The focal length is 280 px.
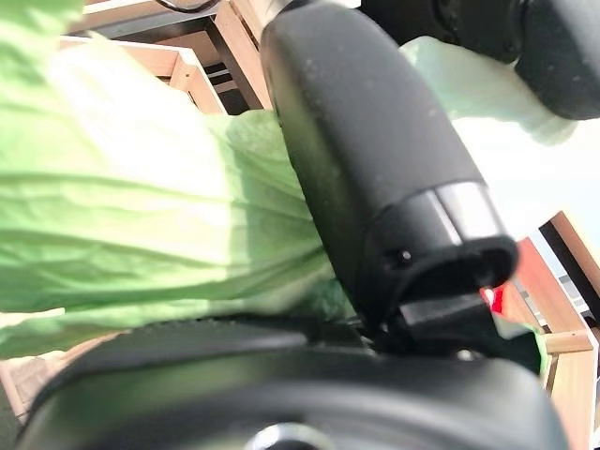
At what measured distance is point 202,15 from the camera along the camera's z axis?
19.94 inches

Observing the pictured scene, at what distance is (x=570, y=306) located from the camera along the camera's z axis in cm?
54.0

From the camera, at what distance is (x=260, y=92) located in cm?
48.5

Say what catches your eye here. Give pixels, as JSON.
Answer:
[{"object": "green leaves", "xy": [142, 216]}]

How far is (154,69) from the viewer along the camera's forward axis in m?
0.517

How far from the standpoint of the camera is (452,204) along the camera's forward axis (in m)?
0.052
